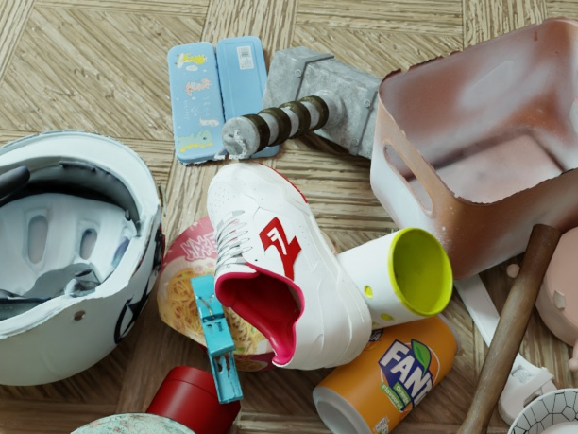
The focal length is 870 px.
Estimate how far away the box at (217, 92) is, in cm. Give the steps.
Edge pixels: (220, 40), (220, 160)
Real span ~ 14.9 cm
Span in the image = 160 - 40 = 120 px
Depth = focal length * real span / span in the image = 870 * 14.9 / 120 = 108.0 cm
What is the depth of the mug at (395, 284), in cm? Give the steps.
Edge pixels: (361, 295), (449, 259)
Real span ~ 8.9 cm
Span in the image = sqrt((449 - 361)**2 + (295 - 259)**2) = 95 px
Depth = focal length * real span / span in the image = 870 * 8.9 / 95 = 81.5 cm
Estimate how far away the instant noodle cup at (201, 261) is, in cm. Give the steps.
Edge pixels: (191, 224), (262, 370)
Real span ~ 16.6 cm
Span in the image = sqrt((262 - 191)**2 + (370 - 224)**2) = 162 px
Depth = focal length * real span / span in the image = 870 * 16.6 / 162 = 89.1 cm
